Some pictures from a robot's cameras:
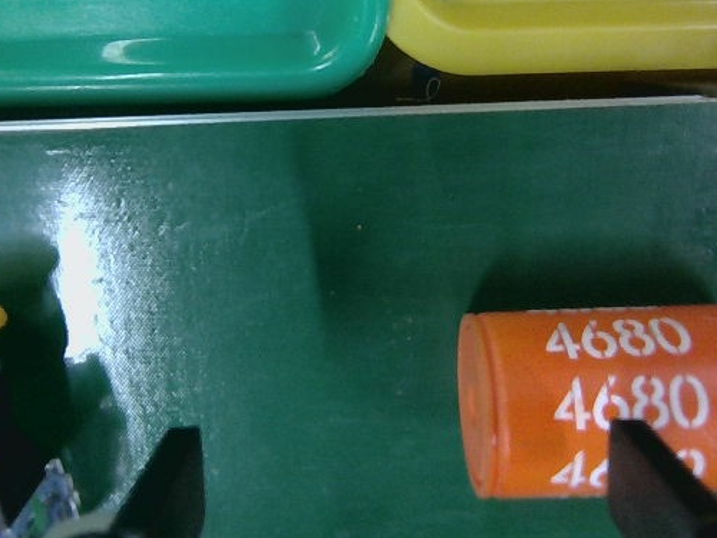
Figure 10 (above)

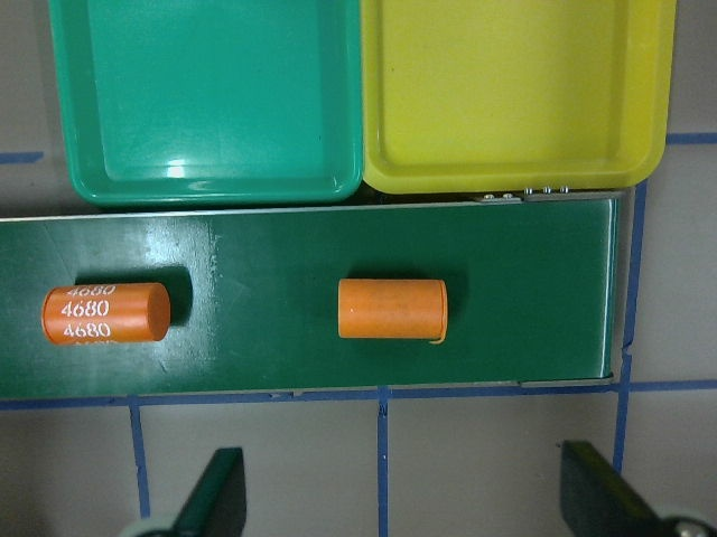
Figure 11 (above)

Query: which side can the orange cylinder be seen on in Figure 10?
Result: right
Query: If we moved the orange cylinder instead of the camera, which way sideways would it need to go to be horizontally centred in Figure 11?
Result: right
